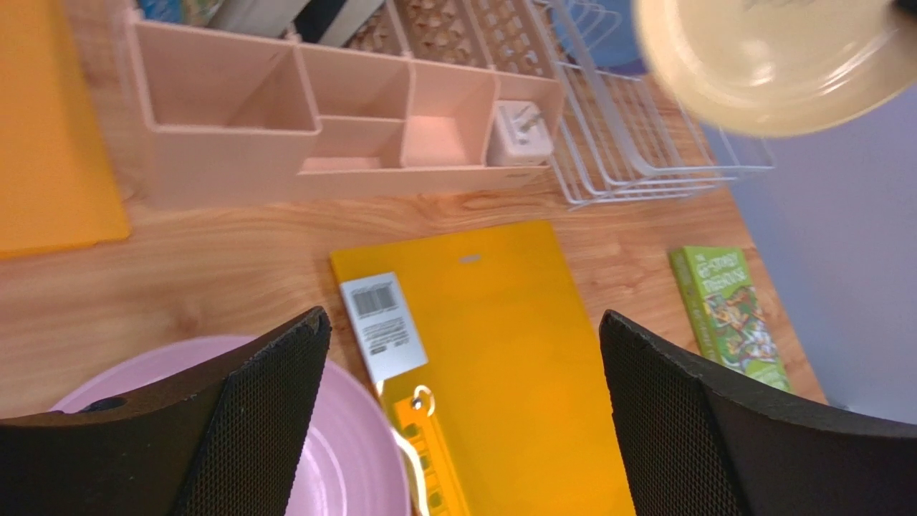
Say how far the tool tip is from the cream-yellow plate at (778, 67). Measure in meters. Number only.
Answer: 0.301
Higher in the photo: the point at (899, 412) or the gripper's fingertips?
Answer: The gripper's fingertips.
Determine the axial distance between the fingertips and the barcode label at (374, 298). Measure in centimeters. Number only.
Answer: 10.6
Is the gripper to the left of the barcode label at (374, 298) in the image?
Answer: Nope.
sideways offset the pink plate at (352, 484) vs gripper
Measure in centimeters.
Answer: left by 6.7
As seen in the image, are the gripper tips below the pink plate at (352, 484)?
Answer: Nope.
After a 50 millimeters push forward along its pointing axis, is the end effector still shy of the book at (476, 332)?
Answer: Yep.
